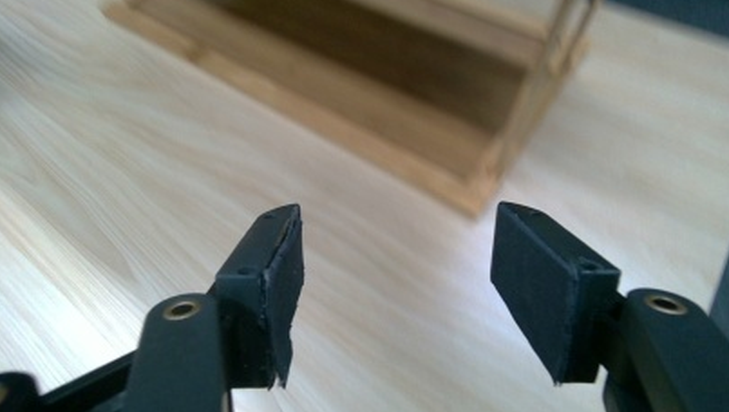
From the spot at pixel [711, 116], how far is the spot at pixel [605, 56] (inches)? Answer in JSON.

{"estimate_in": 4.0}

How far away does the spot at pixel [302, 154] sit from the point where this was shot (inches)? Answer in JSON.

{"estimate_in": 13.1}

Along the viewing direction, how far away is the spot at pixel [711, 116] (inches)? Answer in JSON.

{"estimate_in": 12.9}

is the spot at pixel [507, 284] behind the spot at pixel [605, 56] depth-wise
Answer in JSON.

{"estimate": false}

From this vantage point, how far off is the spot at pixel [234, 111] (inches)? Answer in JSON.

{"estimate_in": 14.2}

